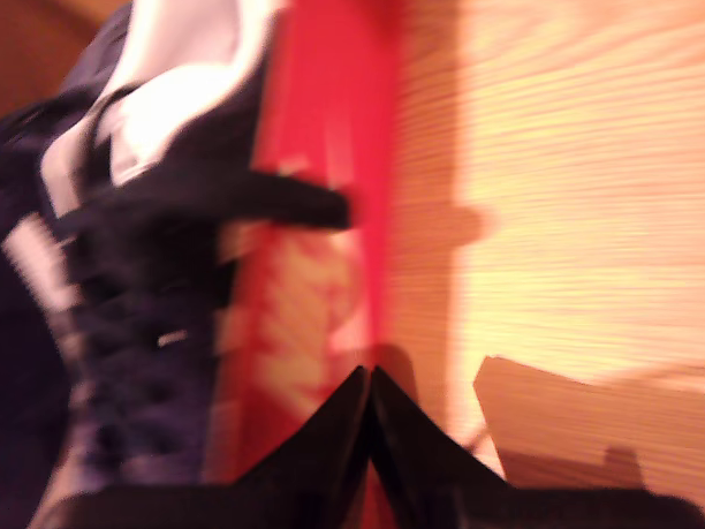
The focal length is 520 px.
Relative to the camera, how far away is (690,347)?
15.0 cm

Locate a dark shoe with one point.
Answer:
[135,280]

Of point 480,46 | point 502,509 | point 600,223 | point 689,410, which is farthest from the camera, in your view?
point 480,46

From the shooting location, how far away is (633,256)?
0.165 m

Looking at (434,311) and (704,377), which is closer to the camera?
(704,377)

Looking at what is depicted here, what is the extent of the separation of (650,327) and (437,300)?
0.068 meters

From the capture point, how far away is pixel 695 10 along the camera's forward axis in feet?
0.591

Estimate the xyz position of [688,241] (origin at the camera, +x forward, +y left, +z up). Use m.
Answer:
(0.159, -0.102, 0.007)

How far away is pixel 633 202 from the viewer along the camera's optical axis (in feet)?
0.558

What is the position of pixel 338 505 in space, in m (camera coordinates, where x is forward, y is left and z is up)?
(0.082, 0.002, -0.038)

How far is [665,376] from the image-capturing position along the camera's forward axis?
150 millimetres

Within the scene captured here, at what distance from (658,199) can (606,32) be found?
0.070m

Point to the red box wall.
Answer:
[320, 166]

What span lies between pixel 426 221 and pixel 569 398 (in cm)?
8.2

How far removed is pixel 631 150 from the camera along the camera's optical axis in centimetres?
17.6

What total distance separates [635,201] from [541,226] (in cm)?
2.9

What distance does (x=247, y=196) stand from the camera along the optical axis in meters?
0.131

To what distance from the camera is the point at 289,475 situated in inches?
3.21

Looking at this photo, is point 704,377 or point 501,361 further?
point 501,361
